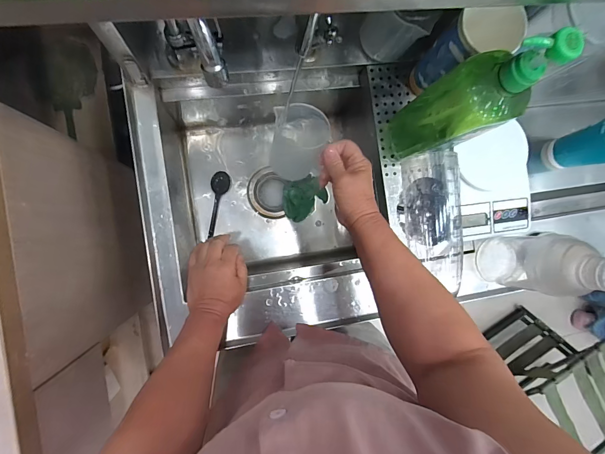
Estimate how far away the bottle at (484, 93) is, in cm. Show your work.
Edge pixels: (386, 133), (583, 49)
Actual size ≈ 27.9 cm
Size in the image = √((583 − 386)² + (133 − 49)²) = 214 px
Focal length ≈ 330 px
Depth = focal length × actual size ÷ size in the image = 330 × 27.9 ÷ 214 = 43.0 cm
